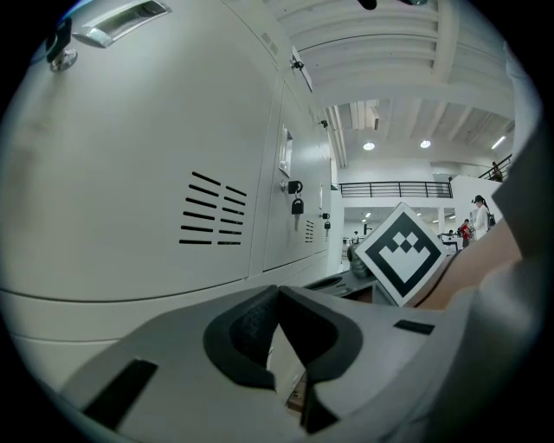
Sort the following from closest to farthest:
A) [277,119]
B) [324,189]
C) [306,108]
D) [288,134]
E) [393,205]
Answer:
[277,119] < [288,134] < [306,108] < [324,189] < [393,205]

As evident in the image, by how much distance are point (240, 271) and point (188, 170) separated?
0.115 meters

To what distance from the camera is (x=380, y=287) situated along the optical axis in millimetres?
80

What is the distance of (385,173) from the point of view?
4862 millimetres

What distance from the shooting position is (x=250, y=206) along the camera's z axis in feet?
0.507

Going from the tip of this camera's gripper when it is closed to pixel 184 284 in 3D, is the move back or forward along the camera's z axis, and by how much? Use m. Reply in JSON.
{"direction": "back", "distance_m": 0.023}

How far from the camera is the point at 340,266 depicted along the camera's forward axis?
96.5cm

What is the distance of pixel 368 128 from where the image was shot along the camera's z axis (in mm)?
3705

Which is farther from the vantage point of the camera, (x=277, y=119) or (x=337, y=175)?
(x=337, y=175)

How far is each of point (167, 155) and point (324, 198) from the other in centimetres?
55.2

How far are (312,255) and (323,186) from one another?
0.302m

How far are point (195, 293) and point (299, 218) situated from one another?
0.782 feet

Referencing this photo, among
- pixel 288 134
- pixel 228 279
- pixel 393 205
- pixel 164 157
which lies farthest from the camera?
pixel 393 205

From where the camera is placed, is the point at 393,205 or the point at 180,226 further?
the point at 393,205

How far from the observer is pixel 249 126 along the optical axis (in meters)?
0.146

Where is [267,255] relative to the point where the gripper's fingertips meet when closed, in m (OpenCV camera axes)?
(-0.018, 0.000, 0.076)

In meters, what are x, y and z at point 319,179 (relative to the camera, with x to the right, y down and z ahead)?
(0.169, -0.150, 0.469)

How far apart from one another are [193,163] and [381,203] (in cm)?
715.5

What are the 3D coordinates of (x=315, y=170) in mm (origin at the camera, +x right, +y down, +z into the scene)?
(138, -165, 421)

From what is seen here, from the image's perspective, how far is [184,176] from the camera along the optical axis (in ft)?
0.288

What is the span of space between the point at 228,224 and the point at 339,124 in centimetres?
548.1

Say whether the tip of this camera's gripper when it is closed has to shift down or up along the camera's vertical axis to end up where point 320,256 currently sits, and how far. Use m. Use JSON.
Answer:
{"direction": "down", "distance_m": 0.098}

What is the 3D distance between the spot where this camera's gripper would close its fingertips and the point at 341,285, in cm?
6.3

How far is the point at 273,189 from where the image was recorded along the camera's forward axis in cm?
19.7

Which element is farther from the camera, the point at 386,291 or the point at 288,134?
the point at 288,134

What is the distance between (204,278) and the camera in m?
0.103

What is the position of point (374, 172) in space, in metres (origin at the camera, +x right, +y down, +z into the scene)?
(4.695, -2.206, 5.127)
